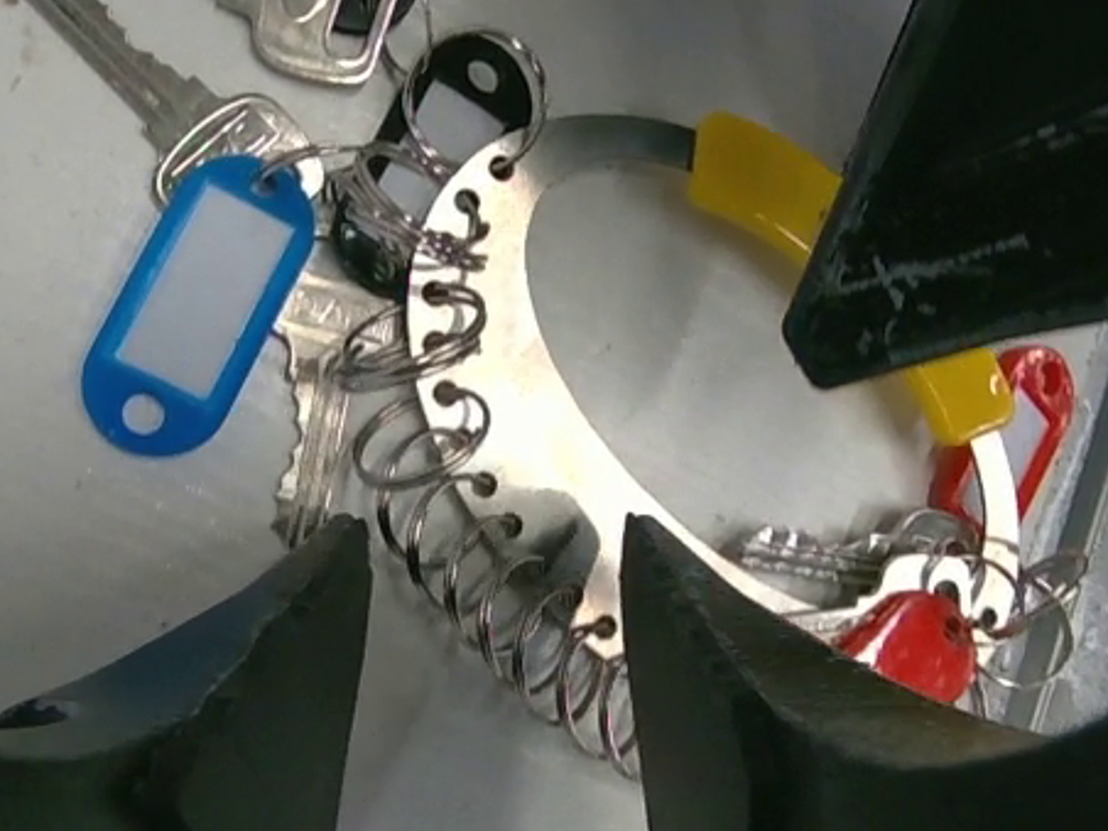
The red-tagged key at (x=913, y=638) lies, in relation to the blue tag at (x=204, y=295), on the right side of it in the image.
Vertical direction in the photo, the red-tagged key at (x=913, y=638) to the blue tag at (x=204, y=295): up.
